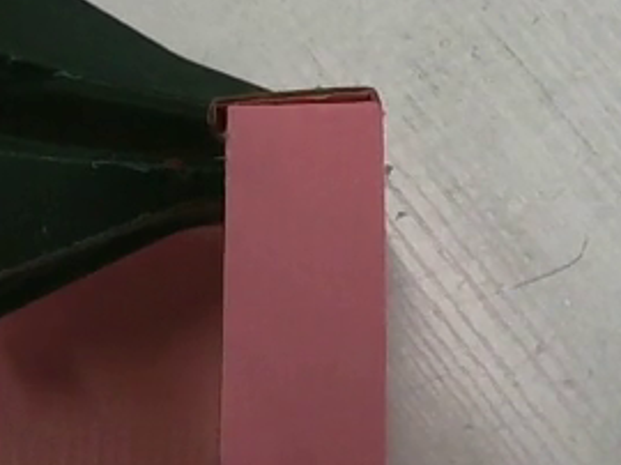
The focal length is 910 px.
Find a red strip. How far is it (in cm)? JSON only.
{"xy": [302, 447], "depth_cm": 12.8}
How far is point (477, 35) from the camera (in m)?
0.22
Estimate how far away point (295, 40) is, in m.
0.23
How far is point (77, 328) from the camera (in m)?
0.21
